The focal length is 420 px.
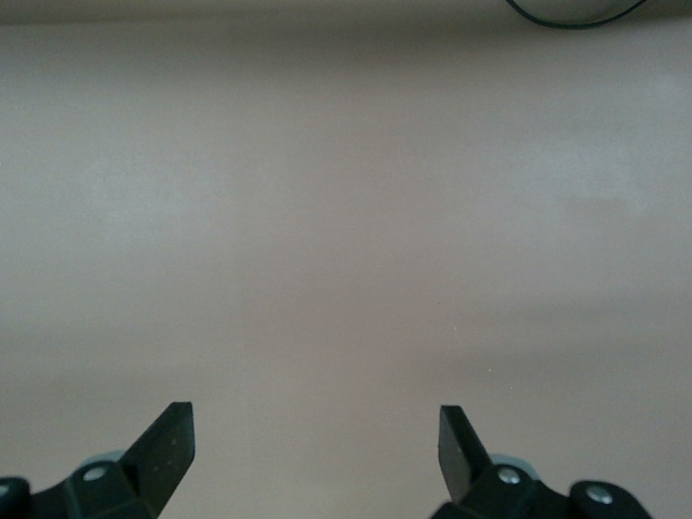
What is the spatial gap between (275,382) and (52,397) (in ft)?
1.05

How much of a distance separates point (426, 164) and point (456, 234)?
0.10 meters

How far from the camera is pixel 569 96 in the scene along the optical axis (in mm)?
571

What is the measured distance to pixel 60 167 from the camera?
0.58 metres

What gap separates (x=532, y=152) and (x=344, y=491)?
0.55 metres

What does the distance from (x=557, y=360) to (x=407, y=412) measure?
22.7 centimetres

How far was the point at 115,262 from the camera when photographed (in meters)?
0.58

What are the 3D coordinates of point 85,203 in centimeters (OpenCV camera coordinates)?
(-36.7, -8.0, 57.9)

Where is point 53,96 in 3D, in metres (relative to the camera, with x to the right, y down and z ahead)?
(-0.406, -0.226, 0.570)

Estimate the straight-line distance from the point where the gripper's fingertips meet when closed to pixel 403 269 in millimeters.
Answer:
433

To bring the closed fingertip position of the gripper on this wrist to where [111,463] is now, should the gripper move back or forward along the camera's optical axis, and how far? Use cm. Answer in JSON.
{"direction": "back", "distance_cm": 5.4}

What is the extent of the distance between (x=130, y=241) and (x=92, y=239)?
0.176ft

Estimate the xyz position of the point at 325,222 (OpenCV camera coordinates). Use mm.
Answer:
(-32, -54, 582)

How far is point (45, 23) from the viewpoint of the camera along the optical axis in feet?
1.85

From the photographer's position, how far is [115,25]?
1.848 feet

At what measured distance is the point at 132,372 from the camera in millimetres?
593

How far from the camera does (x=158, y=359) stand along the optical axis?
0.59 metres

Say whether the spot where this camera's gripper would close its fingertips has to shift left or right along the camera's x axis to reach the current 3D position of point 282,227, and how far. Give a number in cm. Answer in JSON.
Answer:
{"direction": "left", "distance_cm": 8.1}

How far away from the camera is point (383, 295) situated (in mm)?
588

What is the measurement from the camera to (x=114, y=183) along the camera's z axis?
1.893 ft

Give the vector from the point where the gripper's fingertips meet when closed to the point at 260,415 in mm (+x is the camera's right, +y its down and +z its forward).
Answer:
(-116, 161, 433)

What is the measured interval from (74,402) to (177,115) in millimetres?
435
